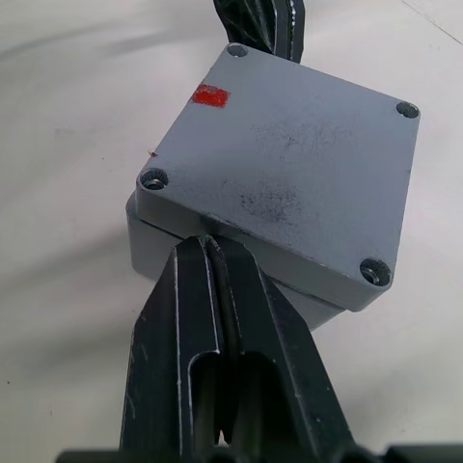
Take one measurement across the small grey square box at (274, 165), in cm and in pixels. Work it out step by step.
Real size: about 6.6 cm
Edge pixels: (173, 123), (402, 218)
Size in pixels = sqrt((402 - 173)^2 + (218 - 123)^2) = 248 px
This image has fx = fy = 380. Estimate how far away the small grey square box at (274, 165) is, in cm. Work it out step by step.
Distance from the camera = focal length * real size / size in pixels = 380 * 6.6 / 248 = 10.1 cm
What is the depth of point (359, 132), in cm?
11.1
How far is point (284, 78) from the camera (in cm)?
12.2
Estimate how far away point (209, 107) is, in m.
0.11
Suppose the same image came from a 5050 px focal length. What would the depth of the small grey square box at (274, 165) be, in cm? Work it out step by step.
Distance from the camera = focal length * real size / size in pixels = 5050 * 6.6 / 248 = 134.4 cm
